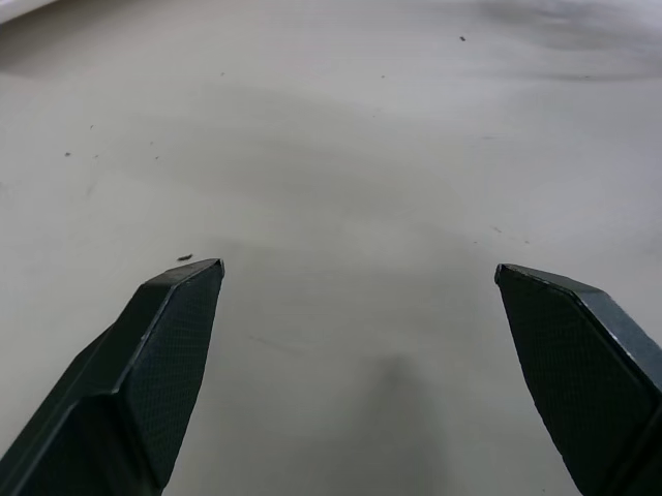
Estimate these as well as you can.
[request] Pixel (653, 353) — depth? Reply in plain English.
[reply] The camera is separated from pixel (653, 353) by 6.2 centimeters.
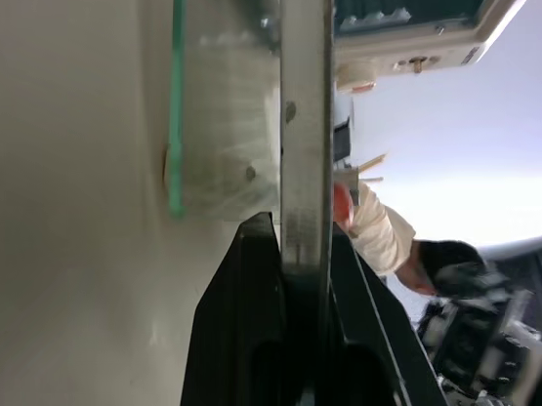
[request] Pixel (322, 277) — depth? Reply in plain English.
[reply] The camera is separated from pixel (322, 277) by 6.3 centimeters.
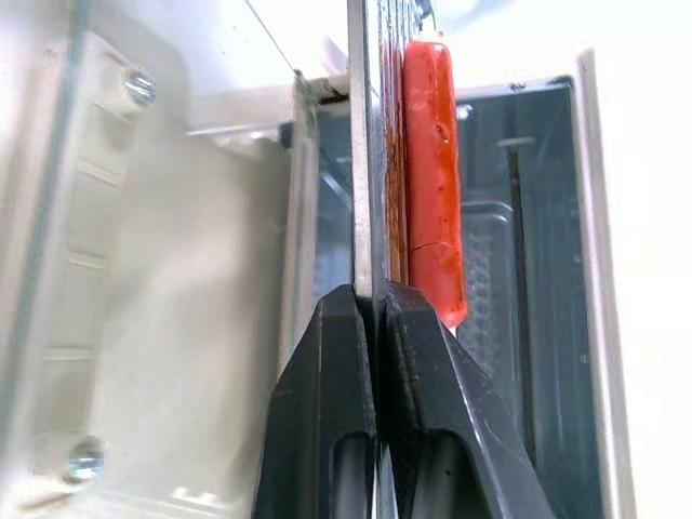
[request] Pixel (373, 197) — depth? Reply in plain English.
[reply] The camera is separated from pixel (373, 197) by 8.2 centimeters.
